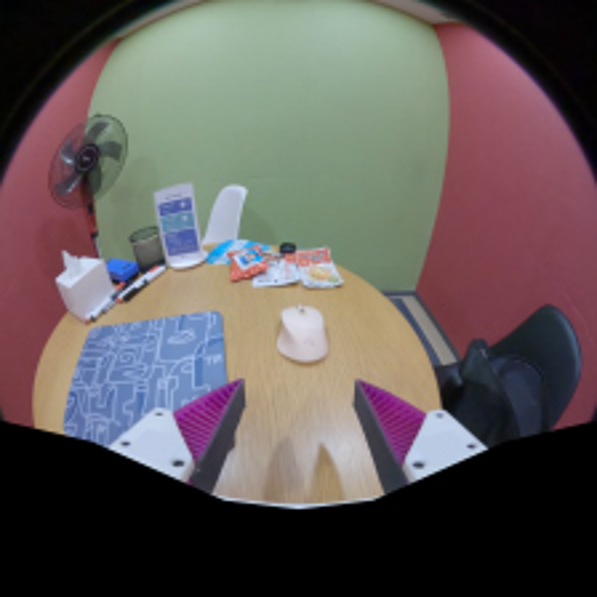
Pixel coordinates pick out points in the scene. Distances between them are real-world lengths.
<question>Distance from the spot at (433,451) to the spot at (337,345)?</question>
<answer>Around 28.5 centimetres.</answer>
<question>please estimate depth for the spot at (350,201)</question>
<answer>Around 125.2 centimetres.</answer>
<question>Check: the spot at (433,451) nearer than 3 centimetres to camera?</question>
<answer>Nope.</answer>
